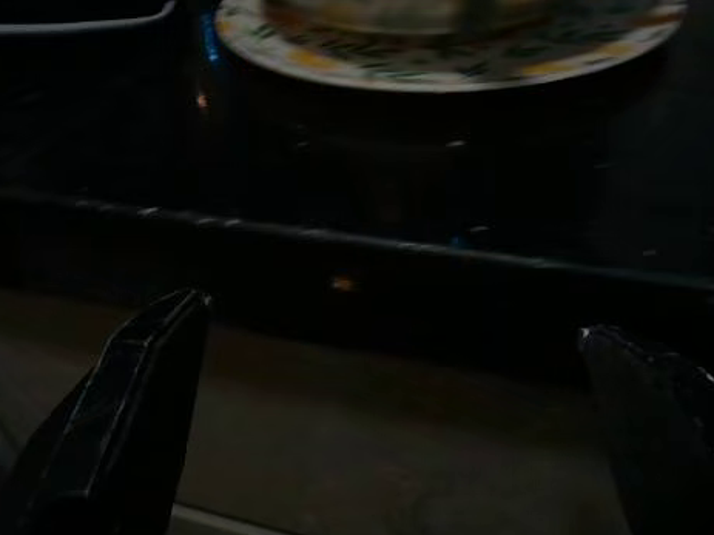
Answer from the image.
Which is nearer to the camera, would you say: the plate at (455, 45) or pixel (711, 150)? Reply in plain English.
Pixel (711, 150) is nearer the lens.
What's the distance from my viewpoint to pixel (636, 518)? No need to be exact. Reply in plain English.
Looks like 4 inches.
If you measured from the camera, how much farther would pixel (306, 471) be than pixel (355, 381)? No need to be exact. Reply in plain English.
Just about 2 inches.
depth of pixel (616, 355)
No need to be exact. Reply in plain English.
Depth: 4 inches.
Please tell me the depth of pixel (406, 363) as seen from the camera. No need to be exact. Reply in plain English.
About 8 inches.
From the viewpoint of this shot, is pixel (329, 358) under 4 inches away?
No.
